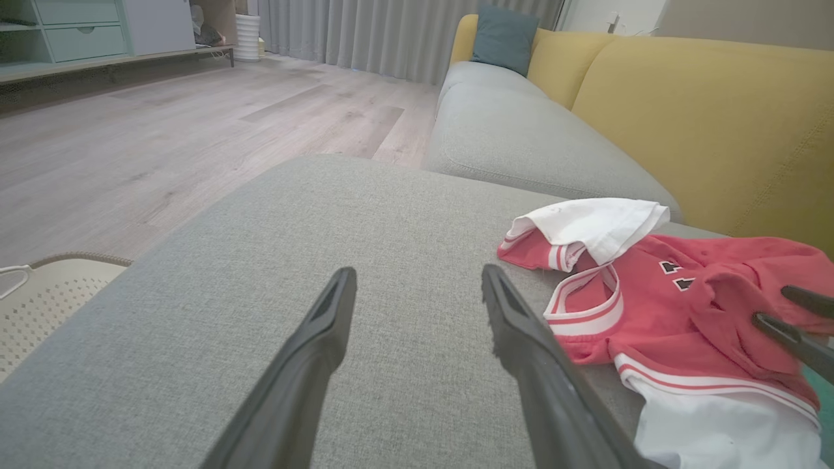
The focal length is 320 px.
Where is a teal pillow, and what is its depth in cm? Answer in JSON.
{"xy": [505, 33], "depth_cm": 232.3}
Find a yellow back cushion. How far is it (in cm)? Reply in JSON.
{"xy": [713, 108], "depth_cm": 68.0}
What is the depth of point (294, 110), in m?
1.84
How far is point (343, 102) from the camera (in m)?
2.18
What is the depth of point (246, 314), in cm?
22.2
